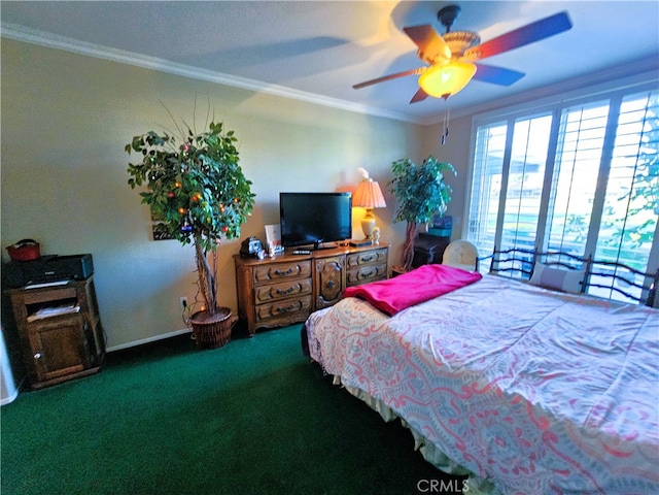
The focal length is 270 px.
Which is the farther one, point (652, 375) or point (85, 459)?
point (85, 459)

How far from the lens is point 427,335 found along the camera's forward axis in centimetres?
149

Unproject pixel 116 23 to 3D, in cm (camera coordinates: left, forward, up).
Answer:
(142, 179, 149)

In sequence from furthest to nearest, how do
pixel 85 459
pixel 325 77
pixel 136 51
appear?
1. pixel 325 77
2. pixel 136 51
3. pixel 85 459

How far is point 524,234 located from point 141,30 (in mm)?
3986

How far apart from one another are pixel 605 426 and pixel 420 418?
69cm

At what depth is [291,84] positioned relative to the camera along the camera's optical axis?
2789 mm

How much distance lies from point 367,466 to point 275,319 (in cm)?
164

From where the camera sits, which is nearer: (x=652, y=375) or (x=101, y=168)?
(x=652, y=375)

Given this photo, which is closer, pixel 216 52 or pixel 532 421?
pixel 532 421

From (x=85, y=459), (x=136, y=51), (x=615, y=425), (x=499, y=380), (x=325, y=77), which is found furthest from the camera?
(x=325, y=77)

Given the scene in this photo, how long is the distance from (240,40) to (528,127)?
10.1 feet

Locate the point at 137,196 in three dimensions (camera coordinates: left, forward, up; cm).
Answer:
(170, 238, 45)

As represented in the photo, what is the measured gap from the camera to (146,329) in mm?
2590

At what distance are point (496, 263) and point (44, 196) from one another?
14.5 feet

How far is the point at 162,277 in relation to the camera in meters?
2.59

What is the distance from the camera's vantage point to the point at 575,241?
2742 millimetres

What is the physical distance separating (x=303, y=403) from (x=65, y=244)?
228 cm

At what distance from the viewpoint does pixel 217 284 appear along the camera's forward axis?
2.88 meters

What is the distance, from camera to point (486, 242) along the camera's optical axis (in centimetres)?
347

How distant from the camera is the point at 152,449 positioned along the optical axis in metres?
1.52

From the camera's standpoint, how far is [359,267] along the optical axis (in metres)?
3.32

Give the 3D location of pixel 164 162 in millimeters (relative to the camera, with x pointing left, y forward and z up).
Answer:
(1246, 2029, 640)
